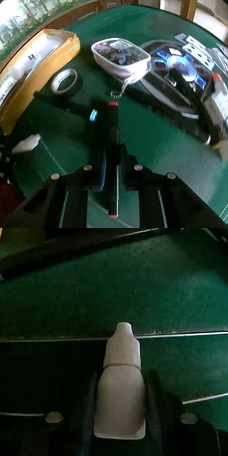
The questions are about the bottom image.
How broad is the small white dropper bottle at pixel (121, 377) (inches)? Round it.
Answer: Roughly 1 in.
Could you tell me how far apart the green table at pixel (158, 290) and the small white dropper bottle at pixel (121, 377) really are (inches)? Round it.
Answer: Roughly 3 in.
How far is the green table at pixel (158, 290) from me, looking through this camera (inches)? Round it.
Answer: Roughly 6 in.
